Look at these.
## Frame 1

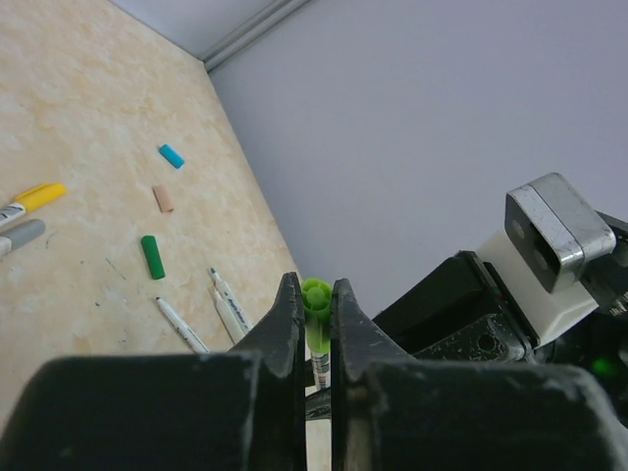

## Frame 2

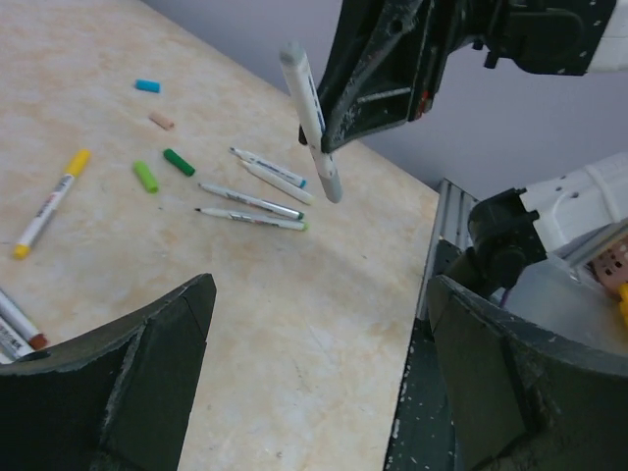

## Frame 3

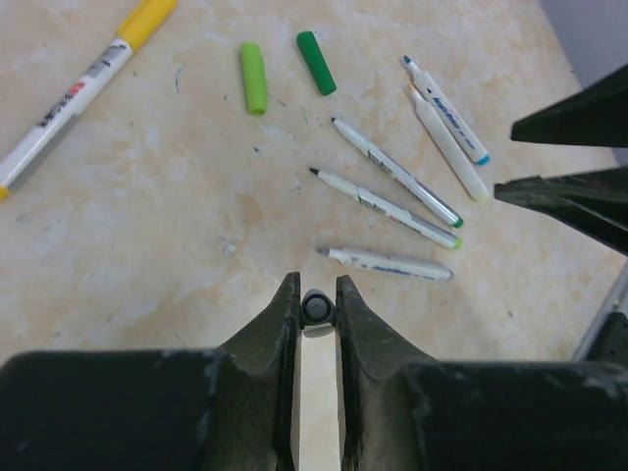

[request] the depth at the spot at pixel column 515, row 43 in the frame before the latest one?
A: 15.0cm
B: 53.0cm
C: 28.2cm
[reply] C
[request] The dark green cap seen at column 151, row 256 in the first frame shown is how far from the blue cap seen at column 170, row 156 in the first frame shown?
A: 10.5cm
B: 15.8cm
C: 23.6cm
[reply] B
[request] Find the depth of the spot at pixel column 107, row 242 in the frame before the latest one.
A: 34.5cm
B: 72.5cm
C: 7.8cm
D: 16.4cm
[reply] A
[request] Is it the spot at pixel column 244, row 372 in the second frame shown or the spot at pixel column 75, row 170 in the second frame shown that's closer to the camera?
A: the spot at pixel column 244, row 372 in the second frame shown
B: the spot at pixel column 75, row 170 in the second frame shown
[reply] A
